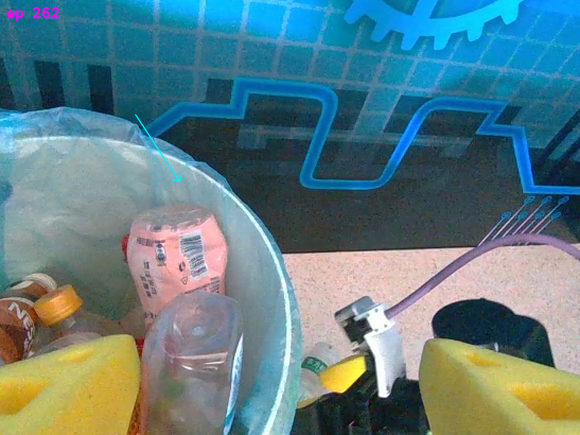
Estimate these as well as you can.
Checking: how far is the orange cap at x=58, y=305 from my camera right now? 29.2 centimetres
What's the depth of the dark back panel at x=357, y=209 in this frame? 60.4 centimetres
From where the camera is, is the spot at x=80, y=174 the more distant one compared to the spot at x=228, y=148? no
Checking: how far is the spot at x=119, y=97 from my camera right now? 38.6 centimetres
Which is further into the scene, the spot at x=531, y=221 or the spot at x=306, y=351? the spot at x=531, y=221
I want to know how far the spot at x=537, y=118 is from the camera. 54.0 centimetres
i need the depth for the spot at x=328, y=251 67.2 centimetres
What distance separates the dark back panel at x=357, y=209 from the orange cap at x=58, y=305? 41.7 centimetres
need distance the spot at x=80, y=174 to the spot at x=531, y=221 73.1 centimetres
